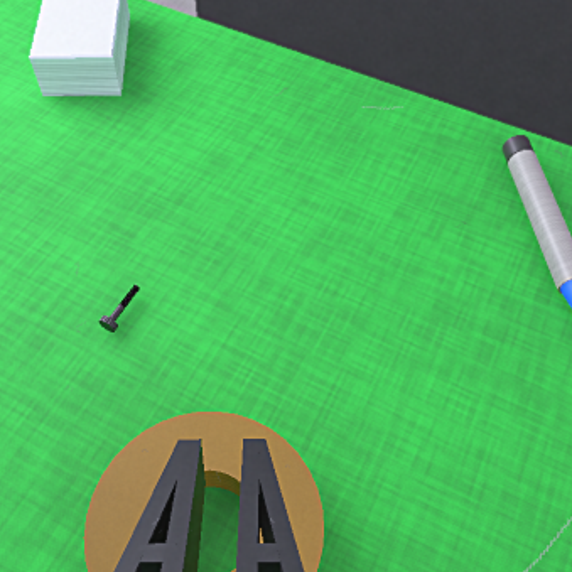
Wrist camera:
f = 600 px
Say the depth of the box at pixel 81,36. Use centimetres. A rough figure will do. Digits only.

30

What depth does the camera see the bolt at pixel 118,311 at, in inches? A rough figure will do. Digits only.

9

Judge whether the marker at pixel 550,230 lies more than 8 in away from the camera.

yes

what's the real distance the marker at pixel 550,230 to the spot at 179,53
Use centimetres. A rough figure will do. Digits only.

21

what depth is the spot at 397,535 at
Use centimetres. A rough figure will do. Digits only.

20

